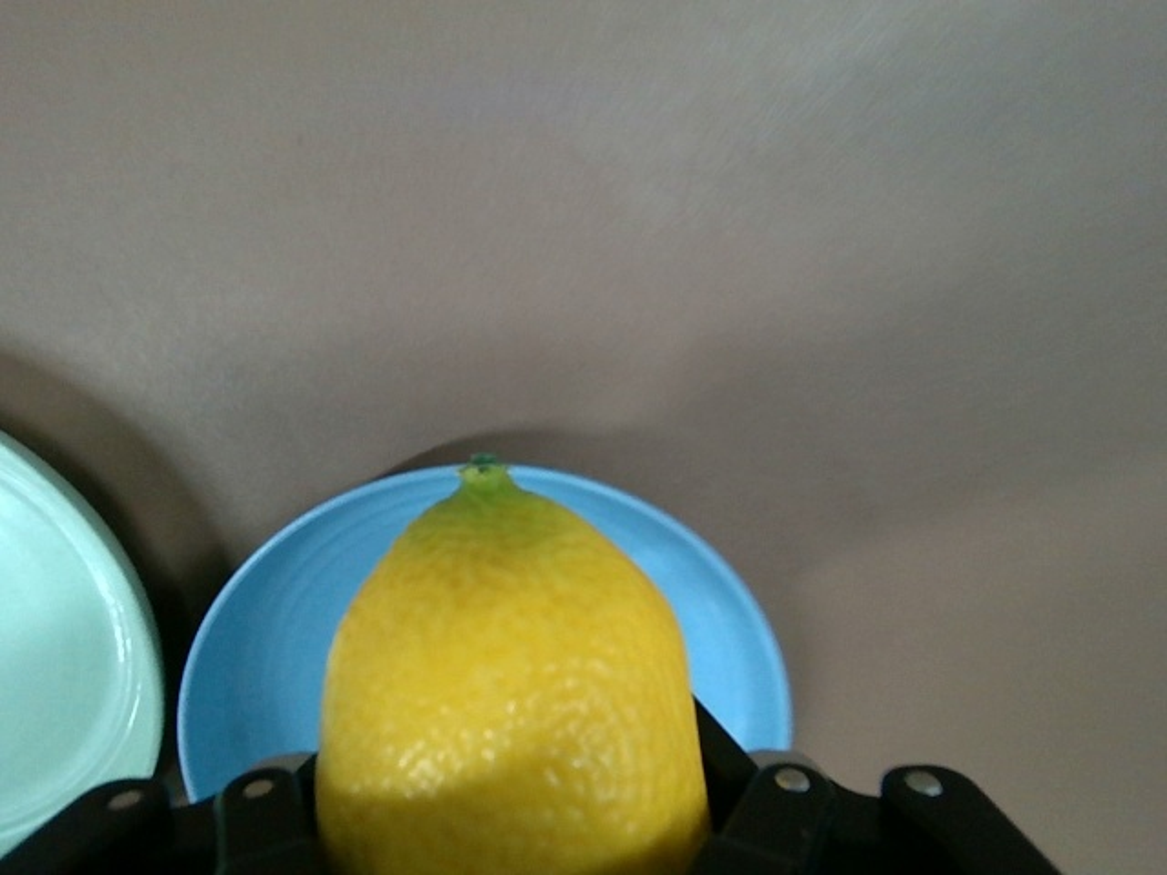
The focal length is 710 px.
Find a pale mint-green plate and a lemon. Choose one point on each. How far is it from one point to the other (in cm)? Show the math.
Pale mint-green plate: at (82, 706), depth ≈ 23.3 cm
Lemon: at (507, 720), depth ≈ 9.8 cm
Gap in the image plane ≈ 16.5 cm
Depth gap = 23.3 − 9.8 = 13.5 cm
Distance = √(gap in the image plane² + depth gap²) = √(16.5² + 13.5²) = 21.3 cm
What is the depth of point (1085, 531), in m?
0.250
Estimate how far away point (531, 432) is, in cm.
23.1
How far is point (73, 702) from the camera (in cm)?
23.3
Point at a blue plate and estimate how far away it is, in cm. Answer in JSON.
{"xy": [252, 679], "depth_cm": 22.8}
